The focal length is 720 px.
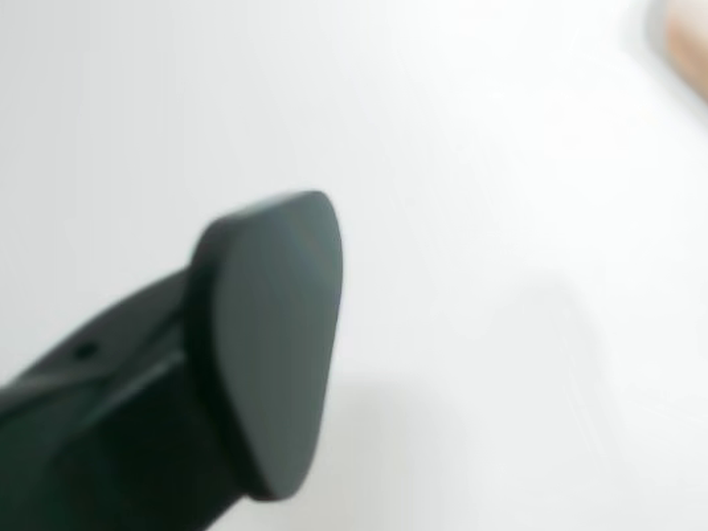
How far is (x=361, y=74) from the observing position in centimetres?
24.7

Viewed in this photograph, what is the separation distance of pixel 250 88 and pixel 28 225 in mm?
86

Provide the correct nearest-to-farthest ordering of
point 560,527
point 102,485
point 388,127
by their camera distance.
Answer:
point 102,485 < point 560,527 < point 388,127

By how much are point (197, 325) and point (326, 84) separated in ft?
0.584

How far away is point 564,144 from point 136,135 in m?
0.149

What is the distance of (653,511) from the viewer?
0.511ft

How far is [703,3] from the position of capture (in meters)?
0.198

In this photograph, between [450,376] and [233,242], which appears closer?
[233,242]

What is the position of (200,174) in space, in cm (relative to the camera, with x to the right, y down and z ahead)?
(-4.6, -2.9, 25.5)

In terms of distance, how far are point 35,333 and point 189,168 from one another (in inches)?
2.67

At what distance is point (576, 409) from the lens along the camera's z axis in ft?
0.568

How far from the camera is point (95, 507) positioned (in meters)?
0.078

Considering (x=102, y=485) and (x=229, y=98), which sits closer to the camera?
(x=102, y=485)

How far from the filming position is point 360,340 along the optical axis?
20.7 centimetres

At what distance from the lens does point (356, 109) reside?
241 mm

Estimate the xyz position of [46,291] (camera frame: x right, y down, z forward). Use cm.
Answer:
(-9.2, 0.9, 26.1)

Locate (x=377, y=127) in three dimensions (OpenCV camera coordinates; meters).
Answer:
(0.009, -0.043, 0.234)

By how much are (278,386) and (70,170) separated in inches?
8.14

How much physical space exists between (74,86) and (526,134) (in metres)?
0.173

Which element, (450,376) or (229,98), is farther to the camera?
(229,98)

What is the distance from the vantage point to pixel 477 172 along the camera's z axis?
213 mm

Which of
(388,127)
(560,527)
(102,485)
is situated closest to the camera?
(102,485)

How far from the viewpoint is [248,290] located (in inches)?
3.64
